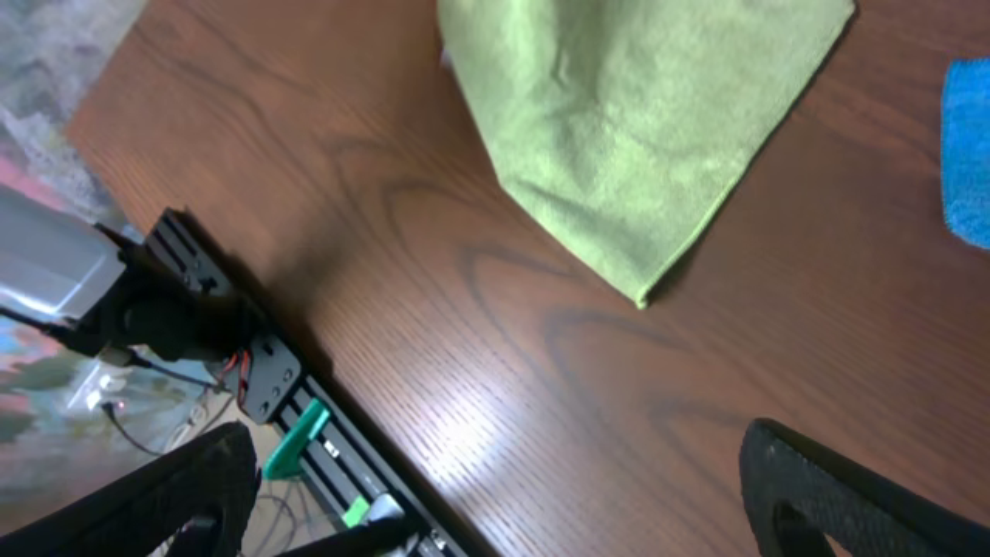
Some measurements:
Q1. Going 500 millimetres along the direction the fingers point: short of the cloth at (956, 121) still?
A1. no

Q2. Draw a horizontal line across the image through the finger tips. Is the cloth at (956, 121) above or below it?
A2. above

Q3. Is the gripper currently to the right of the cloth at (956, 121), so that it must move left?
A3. no

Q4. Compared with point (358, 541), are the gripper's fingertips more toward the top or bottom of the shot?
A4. top

